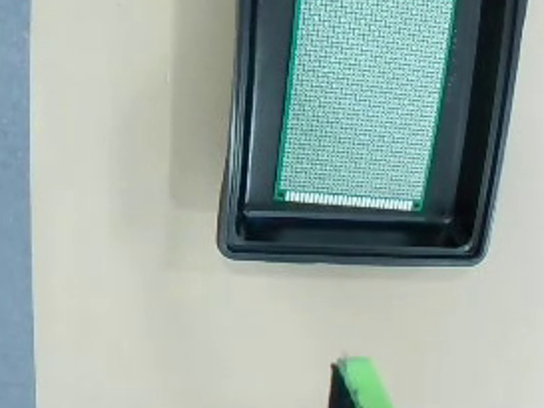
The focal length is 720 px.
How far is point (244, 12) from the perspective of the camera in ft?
1.000

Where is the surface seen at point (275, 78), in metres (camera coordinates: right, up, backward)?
(0.003, 0.061, -0.350)

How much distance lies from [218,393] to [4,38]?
953mm

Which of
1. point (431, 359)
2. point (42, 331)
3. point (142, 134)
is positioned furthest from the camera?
point (431, 359)

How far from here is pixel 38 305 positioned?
393mm

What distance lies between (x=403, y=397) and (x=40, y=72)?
0.947ft

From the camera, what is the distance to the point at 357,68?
1.154 feet

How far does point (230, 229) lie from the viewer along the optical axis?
13.67 inches

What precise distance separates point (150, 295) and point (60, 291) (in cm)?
5.1

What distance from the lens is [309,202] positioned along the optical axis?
0.378m

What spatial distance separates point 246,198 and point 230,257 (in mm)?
34

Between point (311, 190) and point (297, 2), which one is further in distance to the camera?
point (311, 190)

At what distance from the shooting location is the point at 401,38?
348 millimetres

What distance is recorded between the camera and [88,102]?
35.0 centimetres

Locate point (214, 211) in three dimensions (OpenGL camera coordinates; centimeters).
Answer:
(-3.0, -0.4, -37.8)

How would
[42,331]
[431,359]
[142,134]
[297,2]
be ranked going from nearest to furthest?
[297,2]
[142,134]
[42,331]
[431,359]

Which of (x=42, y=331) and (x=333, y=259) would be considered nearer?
(x=333, y=259)

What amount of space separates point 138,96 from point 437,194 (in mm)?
165

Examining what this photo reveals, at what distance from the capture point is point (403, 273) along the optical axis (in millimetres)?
401

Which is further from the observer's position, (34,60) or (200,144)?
(200,144)

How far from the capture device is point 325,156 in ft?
1.208

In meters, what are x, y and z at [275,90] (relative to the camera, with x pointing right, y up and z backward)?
(0.003, 0.056, -0.353)

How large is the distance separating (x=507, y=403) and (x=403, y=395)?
7.5cm
